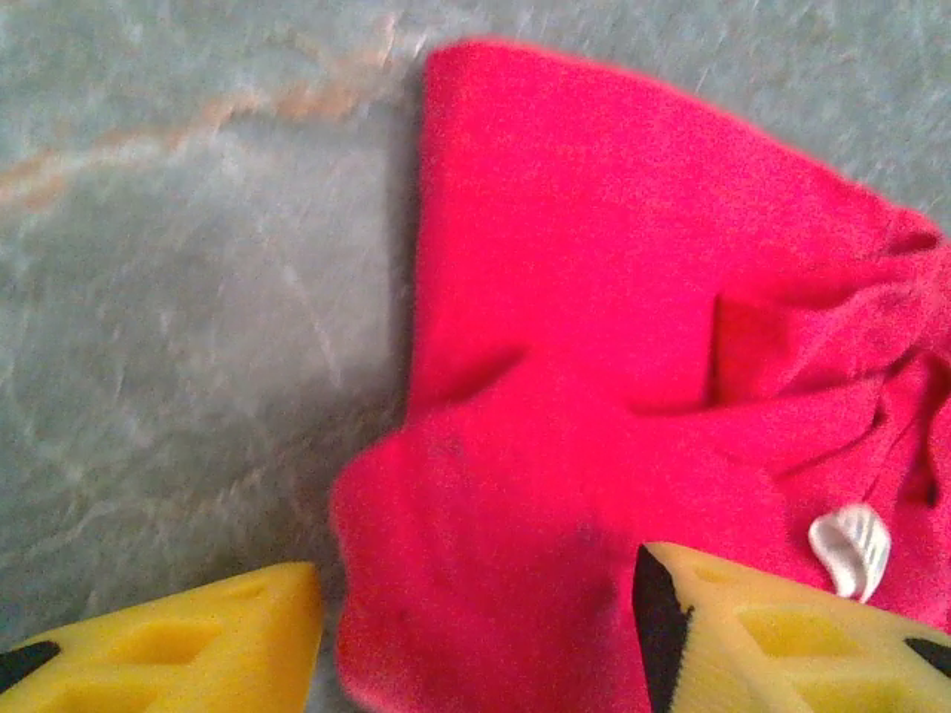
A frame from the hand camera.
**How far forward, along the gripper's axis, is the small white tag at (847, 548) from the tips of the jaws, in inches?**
1.1

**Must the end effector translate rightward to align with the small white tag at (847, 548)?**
yes

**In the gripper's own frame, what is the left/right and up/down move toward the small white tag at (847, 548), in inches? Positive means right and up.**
[3.2, -0.8]

